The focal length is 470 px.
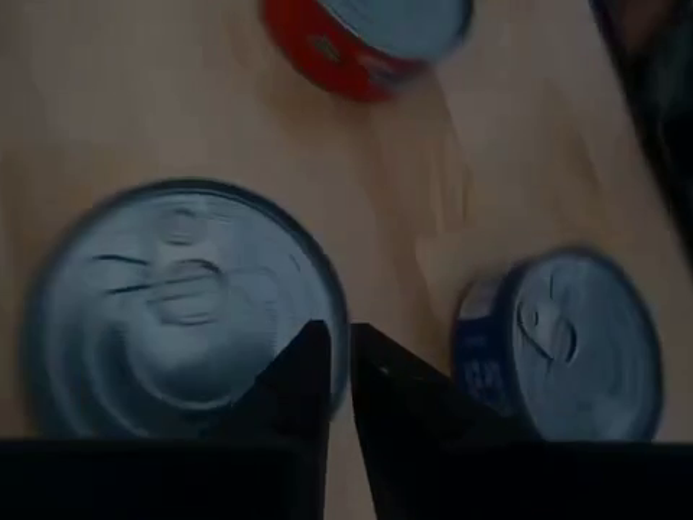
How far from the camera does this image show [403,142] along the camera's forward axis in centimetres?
20.4

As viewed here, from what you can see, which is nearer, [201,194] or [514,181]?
[201,194]

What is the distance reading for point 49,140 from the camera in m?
0.135

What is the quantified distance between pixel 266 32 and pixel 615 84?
224mm

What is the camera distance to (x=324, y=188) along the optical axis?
18.0 cm

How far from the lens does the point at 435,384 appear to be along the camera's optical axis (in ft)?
0.245

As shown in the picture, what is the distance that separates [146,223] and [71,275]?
0.023 m

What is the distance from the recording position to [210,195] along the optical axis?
0.129 m

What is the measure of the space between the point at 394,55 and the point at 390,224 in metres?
0.063

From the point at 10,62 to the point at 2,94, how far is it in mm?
11

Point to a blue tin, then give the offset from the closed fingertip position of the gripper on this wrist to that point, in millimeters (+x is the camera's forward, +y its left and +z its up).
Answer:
[568,340], offset (86, -88, -12)

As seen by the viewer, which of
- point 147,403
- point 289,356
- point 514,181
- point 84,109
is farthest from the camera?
point 514,181

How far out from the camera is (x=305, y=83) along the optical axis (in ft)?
0.609

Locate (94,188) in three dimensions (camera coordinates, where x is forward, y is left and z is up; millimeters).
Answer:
(139, 79, 22)

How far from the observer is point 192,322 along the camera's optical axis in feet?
0.394

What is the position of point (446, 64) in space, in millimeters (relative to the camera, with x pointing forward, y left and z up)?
(227, -47, 93)

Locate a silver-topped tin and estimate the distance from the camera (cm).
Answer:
(185, 302), 12.0 cm

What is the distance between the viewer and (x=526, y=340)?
0.604ft

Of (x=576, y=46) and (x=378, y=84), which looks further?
(x=576, y=46)
